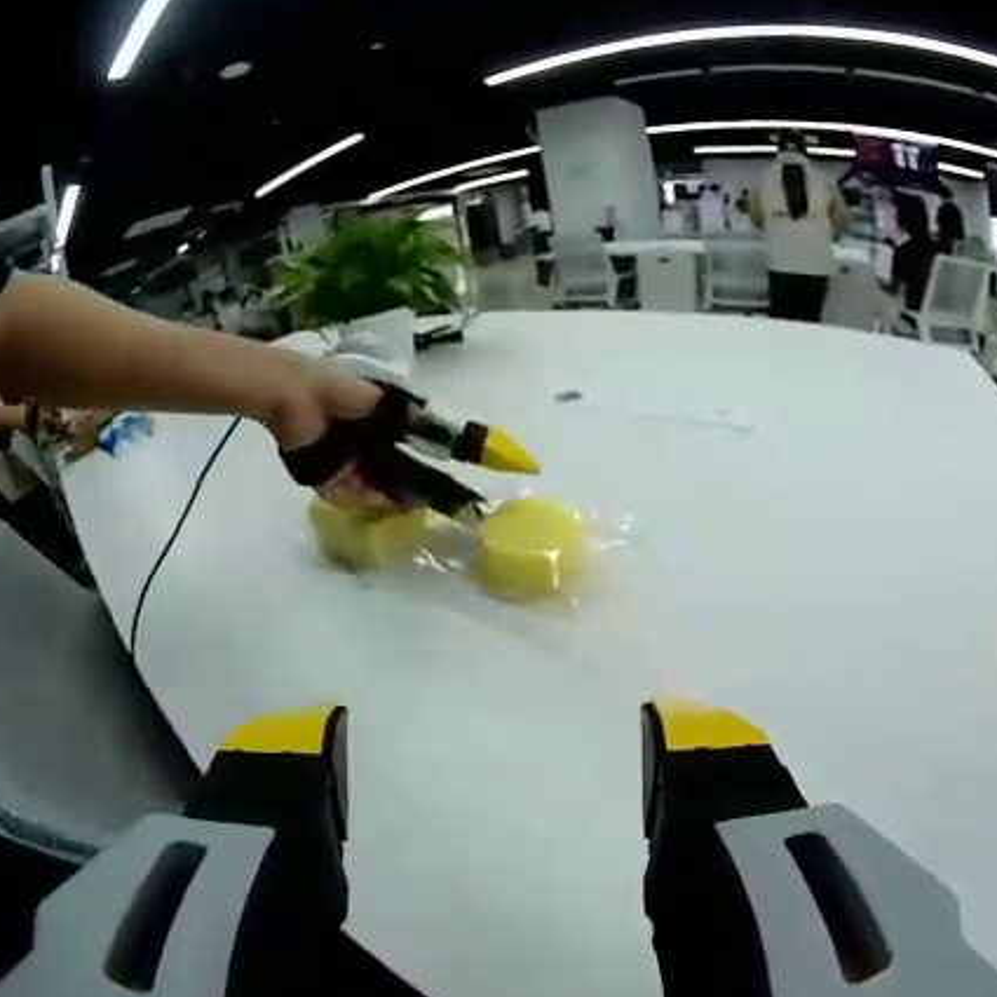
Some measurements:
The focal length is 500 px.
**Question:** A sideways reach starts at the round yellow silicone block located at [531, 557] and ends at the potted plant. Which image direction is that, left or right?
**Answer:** left

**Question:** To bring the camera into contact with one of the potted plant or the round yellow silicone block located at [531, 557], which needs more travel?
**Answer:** the potted plant

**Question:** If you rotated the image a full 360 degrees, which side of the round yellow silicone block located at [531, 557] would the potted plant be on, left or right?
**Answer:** left

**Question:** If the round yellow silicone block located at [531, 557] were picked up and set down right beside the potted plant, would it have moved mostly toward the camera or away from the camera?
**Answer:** away from the camera

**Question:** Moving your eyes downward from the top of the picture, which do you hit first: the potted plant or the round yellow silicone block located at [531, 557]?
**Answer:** the potted plant

